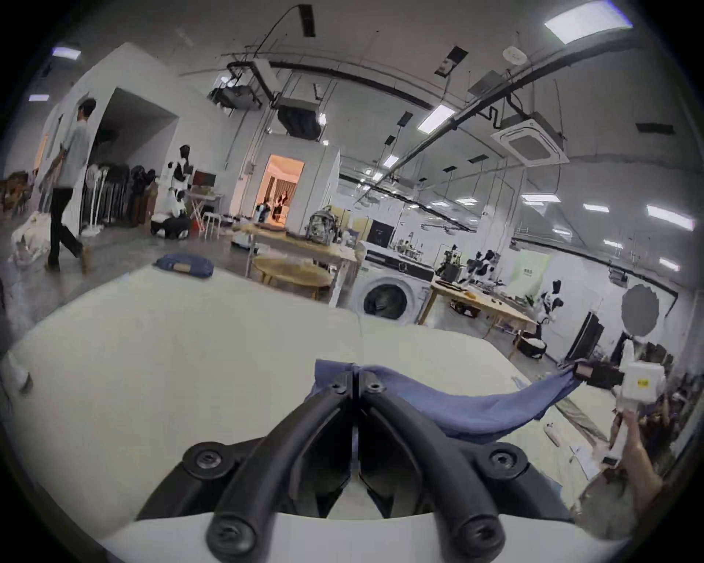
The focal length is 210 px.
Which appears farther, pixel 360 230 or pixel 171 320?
pixel 360 230

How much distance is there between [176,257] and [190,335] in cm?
53.4

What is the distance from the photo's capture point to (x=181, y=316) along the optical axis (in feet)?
1.621

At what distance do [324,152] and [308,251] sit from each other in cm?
543.3

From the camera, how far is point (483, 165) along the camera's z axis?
656.6 cm

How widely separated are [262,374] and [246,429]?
0.164 metres

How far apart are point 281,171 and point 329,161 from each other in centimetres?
156.2

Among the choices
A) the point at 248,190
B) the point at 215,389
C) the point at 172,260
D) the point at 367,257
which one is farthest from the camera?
the point at 248,190

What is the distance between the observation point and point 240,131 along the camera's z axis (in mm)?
4313

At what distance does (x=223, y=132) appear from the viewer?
400.5 cm

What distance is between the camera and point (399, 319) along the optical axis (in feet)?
5.540

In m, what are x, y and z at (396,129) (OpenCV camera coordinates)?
(1.747, -5.974, 6.673)

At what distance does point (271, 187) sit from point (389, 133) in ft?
17.441

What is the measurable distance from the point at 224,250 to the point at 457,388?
140.94 inches

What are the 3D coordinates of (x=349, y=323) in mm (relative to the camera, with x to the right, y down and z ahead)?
(-14, 183, 919)

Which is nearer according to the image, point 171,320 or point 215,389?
point 215,389

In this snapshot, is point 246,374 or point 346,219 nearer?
point 246,374

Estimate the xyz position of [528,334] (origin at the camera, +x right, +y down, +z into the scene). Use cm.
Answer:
(357.6, 106.1, 315.7)

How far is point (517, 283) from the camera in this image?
4.332m

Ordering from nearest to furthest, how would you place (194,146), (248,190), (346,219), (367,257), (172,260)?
(172,260), (367,257), (194,146), (248,190), (346,219)

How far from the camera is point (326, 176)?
5.734 m

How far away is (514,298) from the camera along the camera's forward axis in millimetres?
4172

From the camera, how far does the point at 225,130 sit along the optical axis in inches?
158.41
